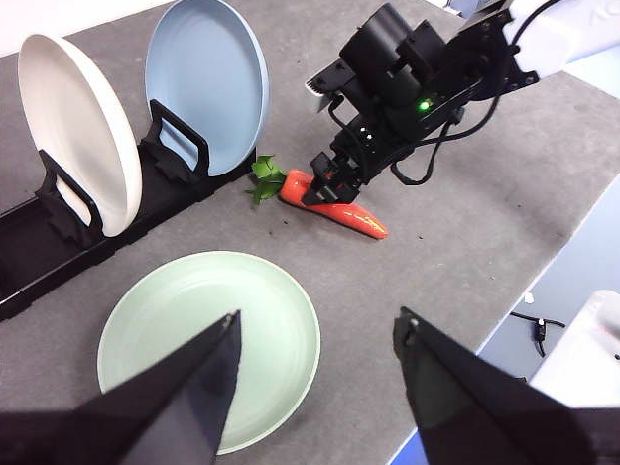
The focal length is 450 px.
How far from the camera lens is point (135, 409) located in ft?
0.259

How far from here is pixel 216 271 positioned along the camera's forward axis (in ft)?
1.577

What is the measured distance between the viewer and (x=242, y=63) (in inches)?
19.86

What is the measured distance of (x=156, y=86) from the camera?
1.819 feet

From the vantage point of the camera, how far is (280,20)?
0.824 m

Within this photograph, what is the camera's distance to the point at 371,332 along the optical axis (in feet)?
1.523

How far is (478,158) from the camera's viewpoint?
638 mm

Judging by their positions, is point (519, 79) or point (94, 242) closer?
point (519, 79)

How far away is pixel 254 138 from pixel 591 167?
49.0 cm

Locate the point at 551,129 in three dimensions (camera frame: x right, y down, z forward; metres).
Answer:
(0.371, -0.159, 0.689)

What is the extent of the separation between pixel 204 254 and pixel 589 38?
1.267ft

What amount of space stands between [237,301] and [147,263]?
113mm

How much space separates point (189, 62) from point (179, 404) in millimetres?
523

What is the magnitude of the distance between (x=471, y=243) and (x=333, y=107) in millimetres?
243

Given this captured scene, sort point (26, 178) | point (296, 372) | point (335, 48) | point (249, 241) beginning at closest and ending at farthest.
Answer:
point (296, 372) → point (249, 241) → point (26, 178) → point (335, 48)

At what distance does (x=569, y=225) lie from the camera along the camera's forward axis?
1.883 feet

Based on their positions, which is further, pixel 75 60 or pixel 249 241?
pixel 249 241

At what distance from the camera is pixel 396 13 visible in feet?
1.224

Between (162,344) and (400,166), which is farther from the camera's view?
(400,166)

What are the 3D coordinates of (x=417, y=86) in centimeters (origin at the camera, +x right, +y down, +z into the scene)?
(9.0, -12.3, 37.9)

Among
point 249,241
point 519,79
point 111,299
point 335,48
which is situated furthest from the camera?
point 335,48

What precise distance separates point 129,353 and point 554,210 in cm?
53.4

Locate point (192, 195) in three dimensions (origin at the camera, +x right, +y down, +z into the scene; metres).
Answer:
(-0.140, -0.044, 0.542)
